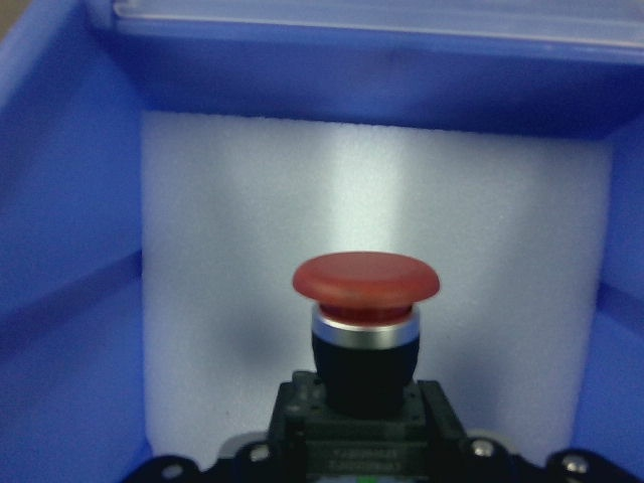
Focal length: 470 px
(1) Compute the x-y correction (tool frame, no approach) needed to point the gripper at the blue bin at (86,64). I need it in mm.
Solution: left: 81 and up: 111
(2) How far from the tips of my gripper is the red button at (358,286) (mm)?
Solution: 55
